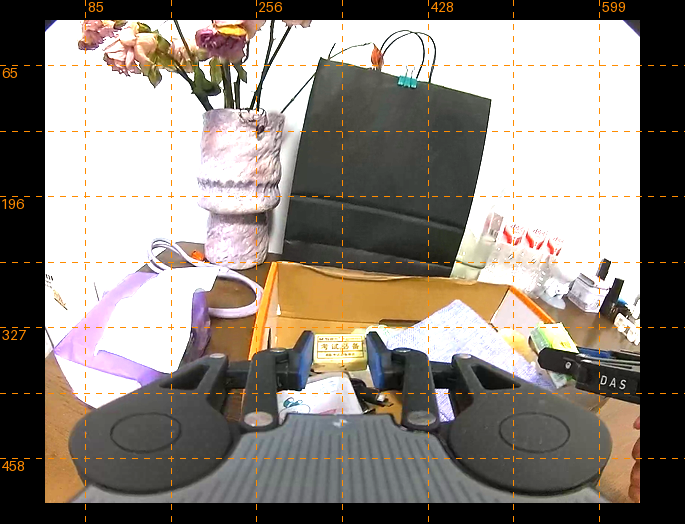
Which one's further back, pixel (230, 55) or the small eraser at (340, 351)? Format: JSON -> {"result": "pixel (230, 55)"}
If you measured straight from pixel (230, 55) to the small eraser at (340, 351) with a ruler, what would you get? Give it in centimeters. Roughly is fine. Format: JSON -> {"result_cm": 33}
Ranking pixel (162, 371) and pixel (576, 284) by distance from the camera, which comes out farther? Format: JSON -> {"result": "pixel (576, 284)"}
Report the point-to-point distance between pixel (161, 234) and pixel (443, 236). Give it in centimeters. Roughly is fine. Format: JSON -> {"result_cm": 56}
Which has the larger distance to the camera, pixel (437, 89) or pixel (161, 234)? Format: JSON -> {"result": "pixel (161, 234)"}
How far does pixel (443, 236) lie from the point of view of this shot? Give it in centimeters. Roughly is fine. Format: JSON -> {"result_cm": 39}
